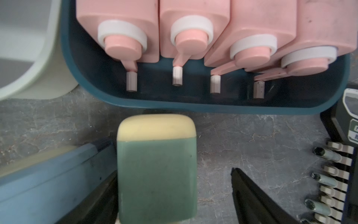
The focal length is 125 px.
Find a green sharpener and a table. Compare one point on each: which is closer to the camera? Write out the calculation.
Green sharpener: pixel (157, 168), depth ≈ 7.8 cm
Table: pixel (251, 135), depth ≈ 17.1 cm
Comparison: 7.8 < 17.1
Answer: green sharpener
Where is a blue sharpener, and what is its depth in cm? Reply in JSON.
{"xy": [48, 178], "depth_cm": 7.0}
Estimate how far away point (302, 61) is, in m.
0.11
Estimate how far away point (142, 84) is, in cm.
15.4
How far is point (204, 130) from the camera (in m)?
0.16
